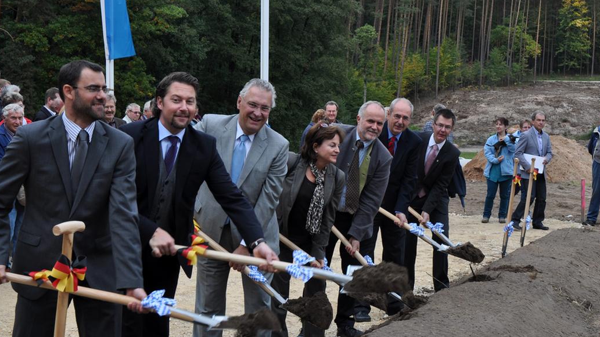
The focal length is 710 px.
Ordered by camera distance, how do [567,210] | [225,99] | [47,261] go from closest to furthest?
[47,261] < [567,210] < [225,99]

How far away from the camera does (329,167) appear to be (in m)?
5.75

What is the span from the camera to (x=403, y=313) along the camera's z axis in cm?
667

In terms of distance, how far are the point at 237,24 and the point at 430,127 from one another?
1143 inches

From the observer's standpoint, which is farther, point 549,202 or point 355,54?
point 355,54

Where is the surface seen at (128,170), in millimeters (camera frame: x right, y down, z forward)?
(-921, 11, 3867)

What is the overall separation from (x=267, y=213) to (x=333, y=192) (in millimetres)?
909

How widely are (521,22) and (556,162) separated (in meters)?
47.9

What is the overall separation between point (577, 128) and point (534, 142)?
36814 mm

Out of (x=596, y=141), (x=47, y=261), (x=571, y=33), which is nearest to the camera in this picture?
(x=47, y=261)

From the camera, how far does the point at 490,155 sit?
1395 cm

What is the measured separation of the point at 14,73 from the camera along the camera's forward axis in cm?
2724

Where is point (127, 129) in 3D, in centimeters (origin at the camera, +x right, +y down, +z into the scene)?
(-108, -25, 448)

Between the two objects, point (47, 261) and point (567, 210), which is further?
point (567, 210)

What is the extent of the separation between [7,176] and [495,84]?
63.8 metres

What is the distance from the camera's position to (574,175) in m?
23.6

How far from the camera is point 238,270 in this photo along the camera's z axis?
4.83 m

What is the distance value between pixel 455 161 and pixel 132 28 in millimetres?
24145

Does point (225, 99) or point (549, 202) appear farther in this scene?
point (225, 99)

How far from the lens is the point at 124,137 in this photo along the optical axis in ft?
12.7

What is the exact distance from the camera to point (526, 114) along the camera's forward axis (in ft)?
162

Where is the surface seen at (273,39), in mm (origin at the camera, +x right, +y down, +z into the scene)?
(-1469, -7292, 39860)

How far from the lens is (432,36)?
232ft
